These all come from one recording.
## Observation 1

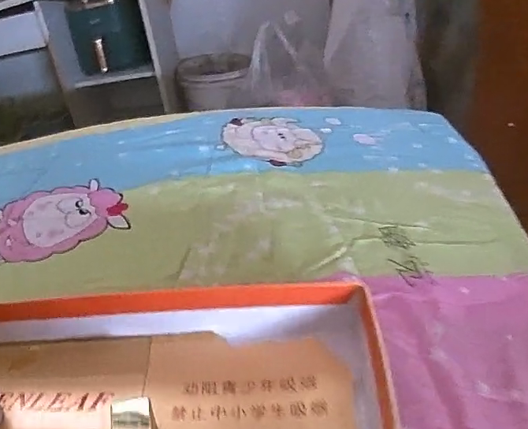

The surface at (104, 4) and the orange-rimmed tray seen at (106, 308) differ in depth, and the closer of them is the orange-rimmed tray seen at (106, 308).
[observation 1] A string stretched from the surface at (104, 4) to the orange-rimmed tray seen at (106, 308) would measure 148 cm.
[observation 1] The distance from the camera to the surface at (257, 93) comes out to 117 cm.
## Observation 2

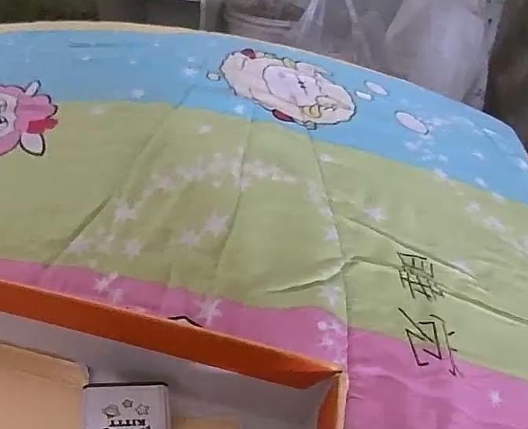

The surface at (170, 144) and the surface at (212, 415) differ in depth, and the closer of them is the surface at (212, 415).
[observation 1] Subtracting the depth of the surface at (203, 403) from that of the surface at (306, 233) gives 11 cm.
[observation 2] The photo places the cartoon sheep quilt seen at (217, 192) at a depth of 22 cm.
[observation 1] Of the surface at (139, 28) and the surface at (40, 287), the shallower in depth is the surface at (40, 287).
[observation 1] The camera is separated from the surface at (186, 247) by 31 cm.
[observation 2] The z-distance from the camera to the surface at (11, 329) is 13 cm.
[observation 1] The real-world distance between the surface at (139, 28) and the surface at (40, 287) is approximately 139 cm.
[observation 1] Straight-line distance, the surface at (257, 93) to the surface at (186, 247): 92 cm.
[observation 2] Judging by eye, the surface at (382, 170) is 26 cm from the camera.
